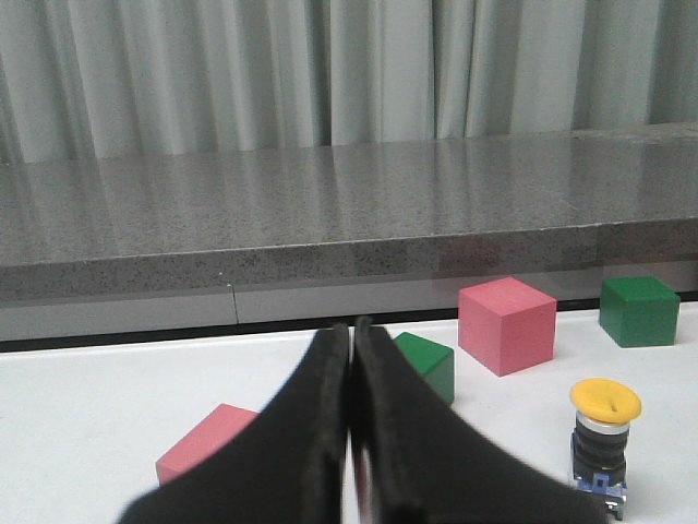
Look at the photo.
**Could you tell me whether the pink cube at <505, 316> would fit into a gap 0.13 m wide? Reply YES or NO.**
YES

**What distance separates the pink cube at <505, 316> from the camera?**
0.448 m

